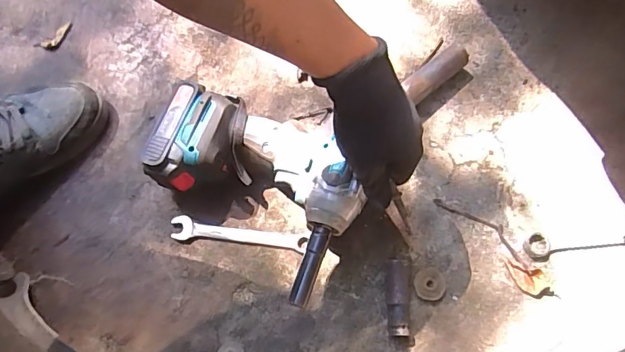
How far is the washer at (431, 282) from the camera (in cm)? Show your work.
Opposite edges: (430, 267), (430, 301)
Physical span across the view ≈ 3.9 cm
Span in the image = 301 - 267 = 34 px
Focal length ≈ 470 px
Distance = focal length * physical span / span in the image = 470 * 3.9 / 34 = 53.9 cm
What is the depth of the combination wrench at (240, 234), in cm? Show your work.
Opposite edges: (171, 224), (309, 238)
Physical span across the view ≈ 15.8 cm
Span in the image = sqrt((309 - 171)^2 + (238 - 224)^2) = 139 px
Distance = focal length * physical span / span in the image = 470 * 15.8 / 139 = 53.4 cm
